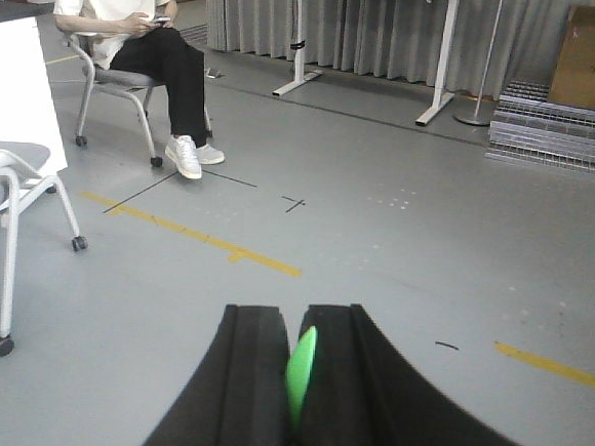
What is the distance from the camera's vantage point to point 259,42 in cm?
422.9

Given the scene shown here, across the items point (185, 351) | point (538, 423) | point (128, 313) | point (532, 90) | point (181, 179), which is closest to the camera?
point (538, 423)

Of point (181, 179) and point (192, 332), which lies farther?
point (181, 179)

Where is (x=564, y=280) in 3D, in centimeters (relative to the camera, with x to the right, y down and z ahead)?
(95.8, 20.6, 185.0)

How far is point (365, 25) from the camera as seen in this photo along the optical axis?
12.053ft

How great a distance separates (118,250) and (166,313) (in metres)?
0.420

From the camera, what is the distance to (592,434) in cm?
131.6

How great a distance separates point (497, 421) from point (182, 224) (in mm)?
1338

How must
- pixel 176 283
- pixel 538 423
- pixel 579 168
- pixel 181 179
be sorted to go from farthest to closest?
pixel 579 168, pixel 181 179, pixel 176 283, pixel 538 423

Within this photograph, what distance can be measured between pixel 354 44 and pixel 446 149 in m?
1.426

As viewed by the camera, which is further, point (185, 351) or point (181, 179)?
point (181, 179)

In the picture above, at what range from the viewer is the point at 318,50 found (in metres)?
3.979

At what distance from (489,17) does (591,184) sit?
1.420 meters

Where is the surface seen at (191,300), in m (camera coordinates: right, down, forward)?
(-0.351, 0.258, 1.684)

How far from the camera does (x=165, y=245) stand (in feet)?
6.386

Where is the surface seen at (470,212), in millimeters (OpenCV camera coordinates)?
(756, -46, 2231)

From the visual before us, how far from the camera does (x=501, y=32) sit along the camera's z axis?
10.857 ft

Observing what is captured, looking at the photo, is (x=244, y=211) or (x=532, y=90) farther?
(x=532, y=90)

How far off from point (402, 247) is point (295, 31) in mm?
2189

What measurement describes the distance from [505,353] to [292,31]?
2960 mm

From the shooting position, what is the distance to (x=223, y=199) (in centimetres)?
226.2

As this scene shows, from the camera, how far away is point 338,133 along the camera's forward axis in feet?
9.702

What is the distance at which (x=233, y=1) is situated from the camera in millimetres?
4161
